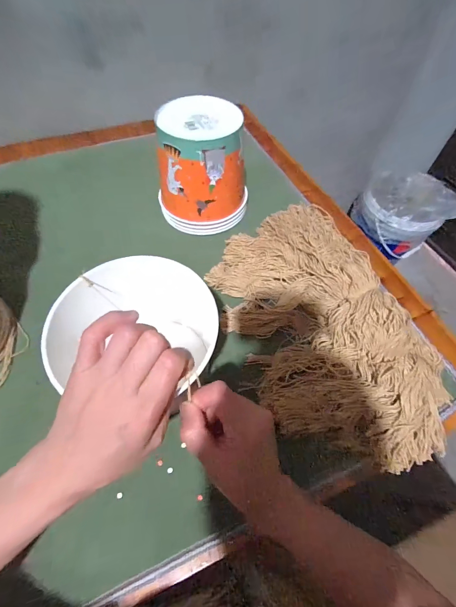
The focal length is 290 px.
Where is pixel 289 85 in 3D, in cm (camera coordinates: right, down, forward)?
(20.5, -72.9, 96.0)

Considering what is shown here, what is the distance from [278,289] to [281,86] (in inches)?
35.45

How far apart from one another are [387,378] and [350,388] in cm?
4.3

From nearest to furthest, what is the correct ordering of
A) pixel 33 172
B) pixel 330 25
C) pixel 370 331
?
pixel 370 331 → pixel 33 172 → pixel 330 25

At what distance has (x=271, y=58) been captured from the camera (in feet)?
2.97

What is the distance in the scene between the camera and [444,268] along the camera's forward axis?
131.6 cm

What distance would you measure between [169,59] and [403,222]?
90.0 centimetres

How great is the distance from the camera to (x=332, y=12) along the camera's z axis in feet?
2.69

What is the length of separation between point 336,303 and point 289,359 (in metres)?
0.10

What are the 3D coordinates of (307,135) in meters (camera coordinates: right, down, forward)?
(0.298, -0.631, 1.075)

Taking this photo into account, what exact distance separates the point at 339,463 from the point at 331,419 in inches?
1.78

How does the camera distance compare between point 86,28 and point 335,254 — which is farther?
point 86,28

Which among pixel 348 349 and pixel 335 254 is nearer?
pixel 348 349

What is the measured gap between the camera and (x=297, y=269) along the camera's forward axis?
0.42m

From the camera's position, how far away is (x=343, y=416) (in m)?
0.33

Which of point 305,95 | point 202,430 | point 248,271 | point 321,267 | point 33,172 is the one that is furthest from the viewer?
point 305,95

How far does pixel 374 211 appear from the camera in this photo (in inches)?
42.82

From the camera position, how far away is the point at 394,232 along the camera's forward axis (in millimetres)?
1087

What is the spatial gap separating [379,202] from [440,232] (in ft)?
1.60

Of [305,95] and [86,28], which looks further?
[305,95]

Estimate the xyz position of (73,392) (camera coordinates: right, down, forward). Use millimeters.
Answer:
(-109, 63, 203)

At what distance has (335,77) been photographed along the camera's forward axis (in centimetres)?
93.7

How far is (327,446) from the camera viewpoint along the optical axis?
1.054 ft
